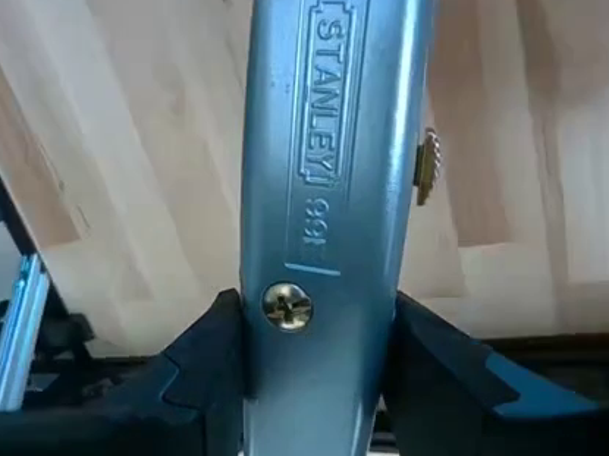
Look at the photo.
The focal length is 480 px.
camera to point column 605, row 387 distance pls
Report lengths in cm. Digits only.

24.0

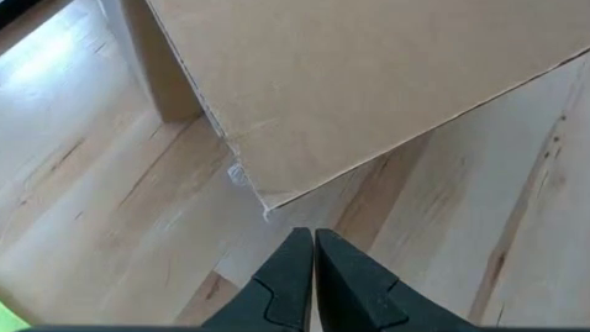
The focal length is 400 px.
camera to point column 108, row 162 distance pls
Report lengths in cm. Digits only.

32.0

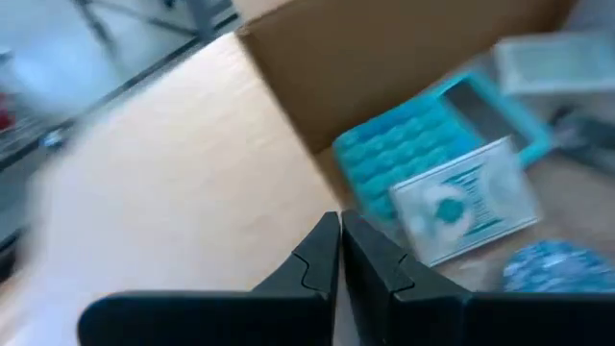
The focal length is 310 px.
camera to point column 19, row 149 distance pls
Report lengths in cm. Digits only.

136.6

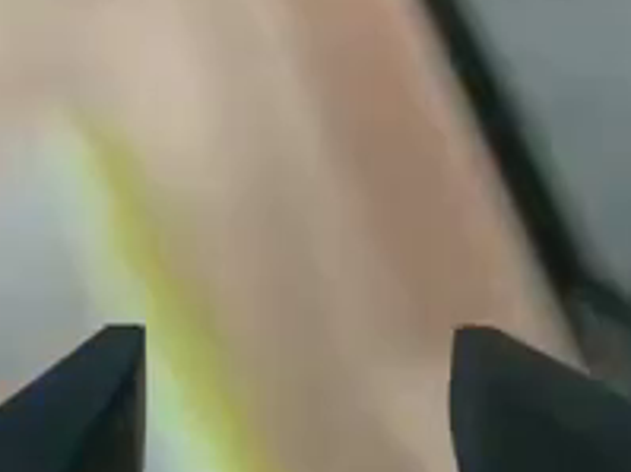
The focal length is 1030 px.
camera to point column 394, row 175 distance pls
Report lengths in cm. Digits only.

38.9

